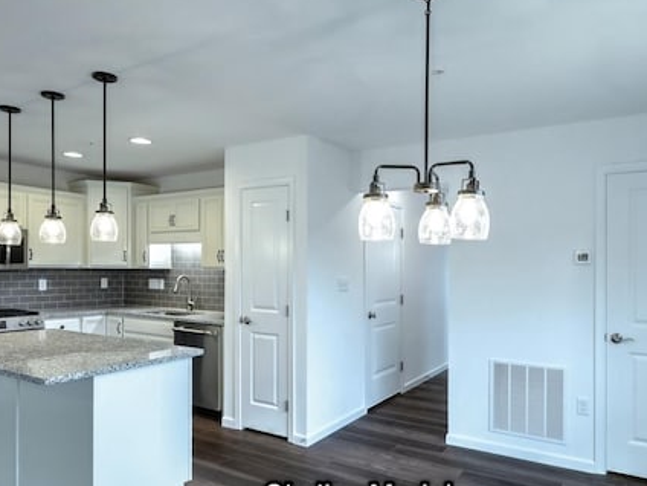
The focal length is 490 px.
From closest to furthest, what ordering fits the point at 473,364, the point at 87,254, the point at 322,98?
1. the point at 322,98
2. the point at 473,364
3. the point at 87,254

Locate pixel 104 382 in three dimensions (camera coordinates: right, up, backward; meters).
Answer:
(-1.08, -0.69, -2.45)

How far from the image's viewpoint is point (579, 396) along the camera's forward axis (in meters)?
3.31

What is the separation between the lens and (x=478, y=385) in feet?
12.2

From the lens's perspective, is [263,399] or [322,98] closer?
[322,98]

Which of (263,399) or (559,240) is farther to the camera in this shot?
(263,399)

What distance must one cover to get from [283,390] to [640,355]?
2.60m

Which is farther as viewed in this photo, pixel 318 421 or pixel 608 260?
pixel 318 421

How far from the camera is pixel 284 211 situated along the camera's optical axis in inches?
157

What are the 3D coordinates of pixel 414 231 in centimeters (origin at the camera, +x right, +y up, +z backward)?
(104, 12, -556)

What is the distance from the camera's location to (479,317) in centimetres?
373

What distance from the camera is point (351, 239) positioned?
175 inches

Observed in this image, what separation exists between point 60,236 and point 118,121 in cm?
104

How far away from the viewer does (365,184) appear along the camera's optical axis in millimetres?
4395

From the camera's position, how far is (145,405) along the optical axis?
8.70ft

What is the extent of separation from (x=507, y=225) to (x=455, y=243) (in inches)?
16.6

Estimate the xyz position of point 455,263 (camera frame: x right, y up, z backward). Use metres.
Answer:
(1.05, -0.17, -3.85)

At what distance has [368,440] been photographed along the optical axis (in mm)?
3841

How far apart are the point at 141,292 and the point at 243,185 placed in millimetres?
2530

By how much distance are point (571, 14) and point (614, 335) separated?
2210 mm

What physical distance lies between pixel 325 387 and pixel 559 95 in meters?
2.72

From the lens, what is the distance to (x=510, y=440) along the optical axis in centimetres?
355

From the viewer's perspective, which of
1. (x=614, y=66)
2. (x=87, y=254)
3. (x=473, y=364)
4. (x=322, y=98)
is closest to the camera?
(x=614, y=66)
